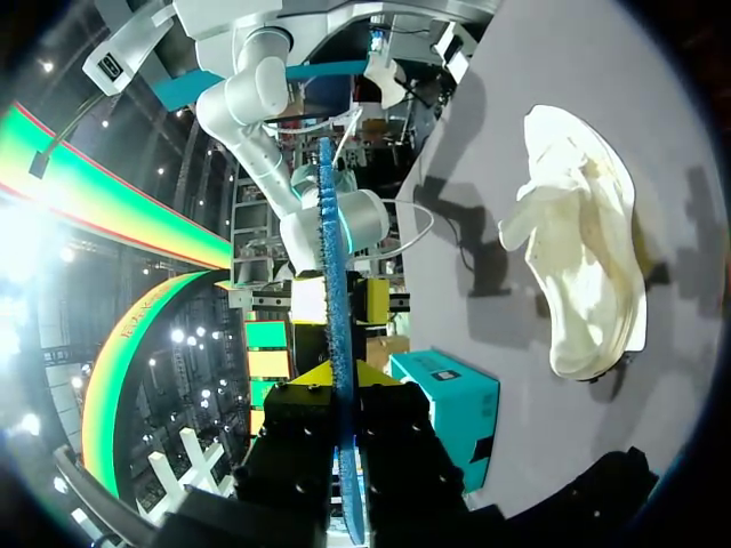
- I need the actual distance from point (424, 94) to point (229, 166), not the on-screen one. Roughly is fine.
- 592 centimeters
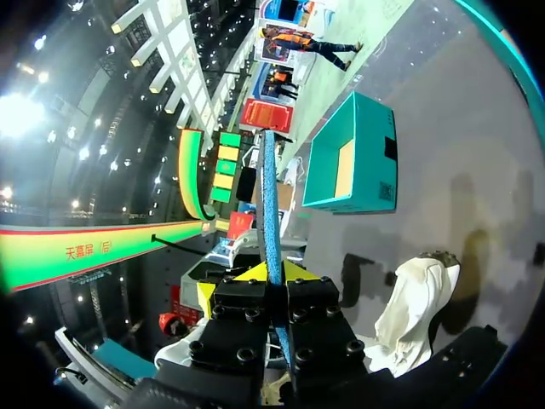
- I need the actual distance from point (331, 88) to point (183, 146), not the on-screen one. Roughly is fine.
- 619 centimeters
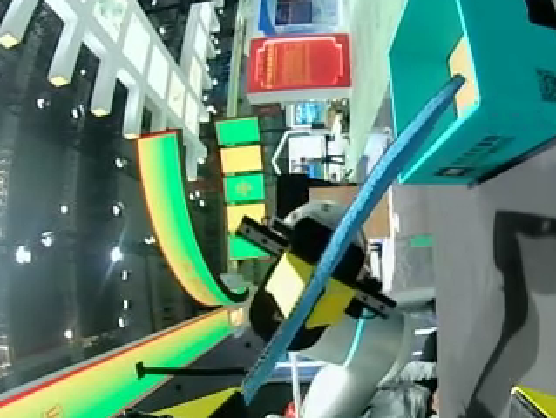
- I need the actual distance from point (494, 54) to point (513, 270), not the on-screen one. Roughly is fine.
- 34 centimeters
